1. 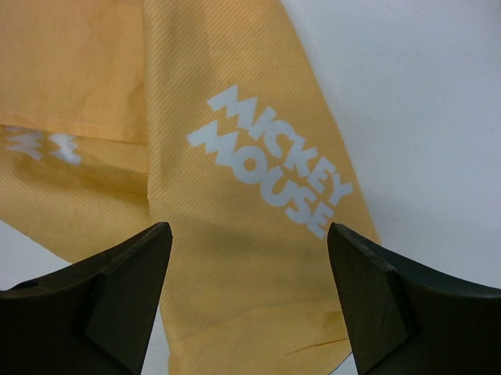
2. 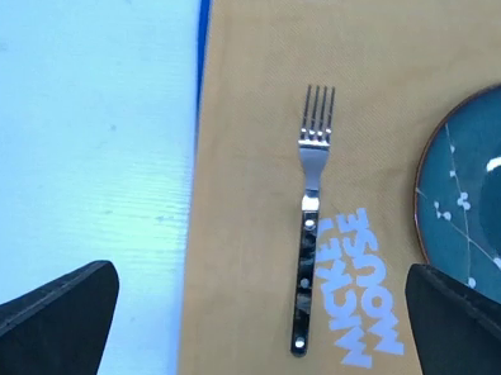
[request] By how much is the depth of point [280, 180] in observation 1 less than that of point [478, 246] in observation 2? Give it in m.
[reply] 0.173
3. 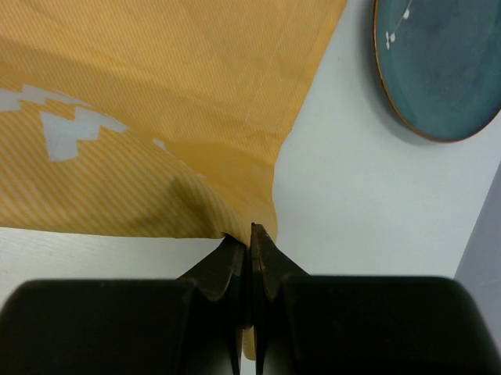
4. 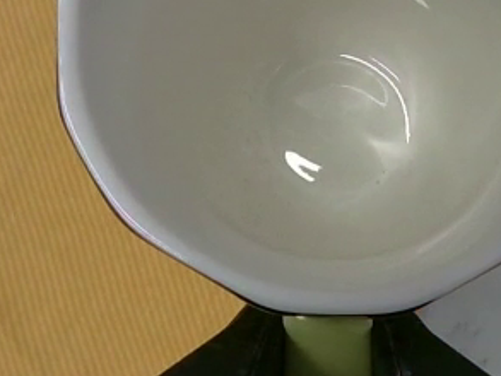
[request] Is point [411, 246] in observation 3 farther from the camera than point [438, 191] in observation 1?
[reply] yes
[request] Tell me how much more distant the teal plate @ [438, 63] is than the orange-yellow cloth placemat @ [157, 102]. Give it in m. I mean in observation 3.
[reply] 0.126
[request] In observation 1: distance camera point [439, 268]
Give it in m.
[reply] 0.272
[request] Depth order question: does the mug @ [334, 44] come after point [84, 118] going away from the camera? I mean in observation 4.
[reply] yes
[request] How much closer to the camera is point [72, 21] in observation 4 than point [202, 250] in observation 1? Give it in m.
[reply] 0.101
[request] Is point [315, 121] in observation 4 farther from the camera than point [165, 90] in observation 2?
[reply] no
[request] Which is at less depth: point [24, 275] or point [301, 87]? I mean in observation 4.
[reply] point [301, 87]
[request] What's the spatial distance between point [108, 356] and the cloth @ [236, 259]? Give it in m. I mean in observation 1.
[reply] 0.127
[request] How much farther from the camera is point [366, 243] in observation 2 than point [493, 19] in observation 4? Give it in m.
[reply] 0.275
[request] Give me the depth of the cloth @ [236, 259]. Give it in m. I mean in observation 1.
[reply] 0.208
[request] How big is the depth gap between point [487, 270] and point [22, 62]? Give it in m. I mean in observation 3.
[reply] 0.261
